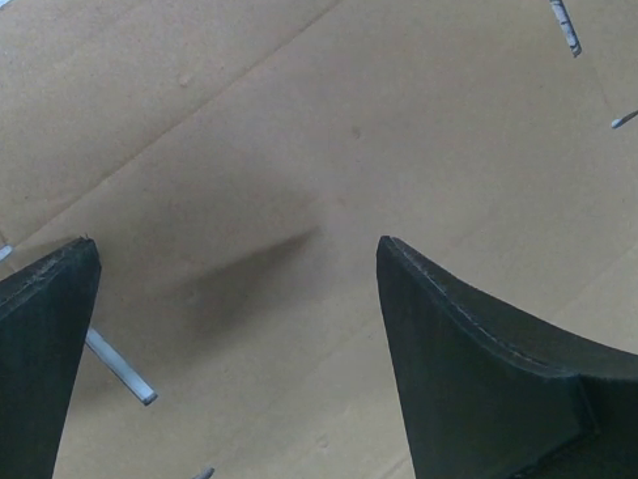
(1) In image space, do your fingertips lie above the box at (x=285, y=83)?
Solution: No.
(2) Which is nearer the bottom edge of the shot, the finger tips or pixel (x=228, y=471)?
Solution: Pixel (x=228, y=471) is nearer the bottom of the shot than the finger tips.
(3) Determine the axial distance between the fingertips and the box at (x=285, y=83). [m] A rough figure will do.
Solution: It's 0.04 meters.
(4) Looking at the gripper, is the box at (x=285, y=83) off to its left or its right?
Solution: Pretty sure it's right.
